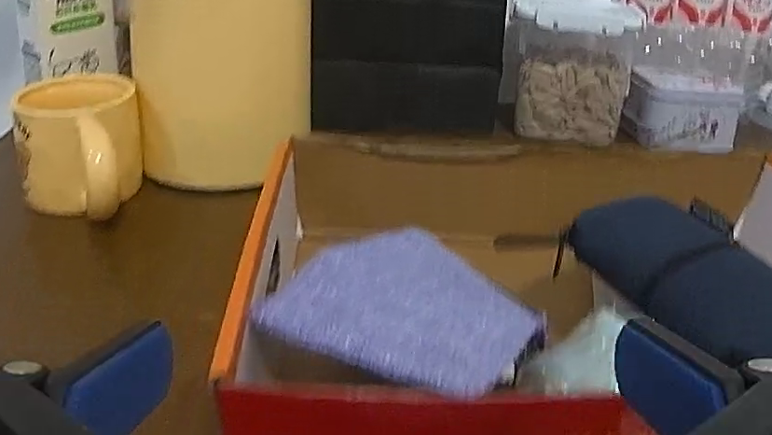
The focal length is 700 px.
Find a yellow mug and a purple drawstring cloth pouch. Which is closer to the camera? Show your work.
Yellow mug: at (75, 130), depth ~ 42.5 cm
Purple drawstring cloth pouch: at (392, 306), depth ~ 26.9 cm
Comparison: 26.9 < 42.5
Closer to the camera: purple drawstring cloth pouch
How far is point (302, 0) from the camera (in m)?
0.506
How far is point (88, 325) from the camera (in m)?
0.342
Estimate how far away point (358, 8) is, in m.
0.605
